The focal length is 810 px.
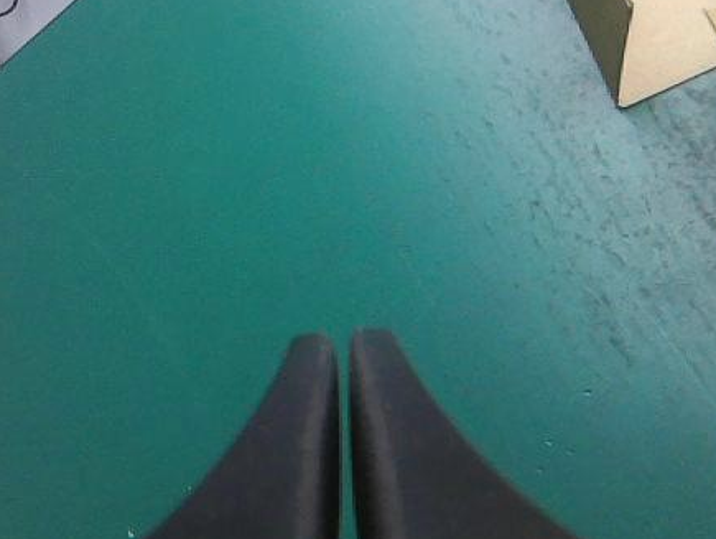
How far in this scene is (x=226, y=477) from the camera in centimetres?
8.2

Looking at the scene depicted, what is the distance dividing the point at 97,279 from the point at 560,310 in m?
0.297

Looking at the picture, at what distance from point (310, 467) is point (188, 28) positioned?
0.491m

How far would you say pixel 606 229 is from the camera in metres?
0.396

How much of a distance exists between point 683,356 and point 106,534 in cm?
34.0

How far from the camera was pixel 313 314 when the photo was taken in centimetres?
45.9

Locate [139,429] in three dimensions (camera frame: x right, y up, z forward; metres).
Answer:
(-0.131, -0.095, 0.501)

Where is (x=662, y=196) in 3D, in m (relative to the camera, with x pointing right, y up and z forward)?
(0.143, 0.035, 0.387)

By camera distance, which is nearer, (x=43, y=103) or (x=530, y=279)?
(x=530, y=279)

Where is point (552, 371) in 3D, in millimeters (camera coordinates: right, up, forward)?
(92, -48, 400)

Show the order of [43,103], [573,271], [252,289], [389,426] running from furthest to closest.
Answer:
[43,103] > [252,289] > [573,271] > [389,426]

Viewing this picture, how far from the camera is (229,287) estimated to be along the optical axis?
0.486 m

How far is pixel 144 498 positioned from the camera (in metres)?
0.492

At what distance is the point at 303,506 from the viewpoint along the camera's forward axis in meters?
0.077

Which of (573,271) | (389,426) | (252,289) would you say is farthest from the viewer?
(252,289)

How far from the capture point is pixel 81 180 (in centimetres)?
55.0

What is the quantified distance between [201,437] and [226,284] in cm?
8.8

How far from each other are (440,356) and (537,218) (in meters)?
0.086

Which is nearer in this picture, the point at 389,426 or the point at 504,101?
the point at 389,426

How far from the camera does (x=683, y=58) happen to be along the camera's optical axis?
390 millimetres

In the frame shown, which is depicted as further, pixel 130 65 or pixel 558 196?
pixel 130 65

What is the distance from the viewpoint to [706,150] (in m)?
0.382

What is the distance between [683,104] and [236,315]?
10.49 inches
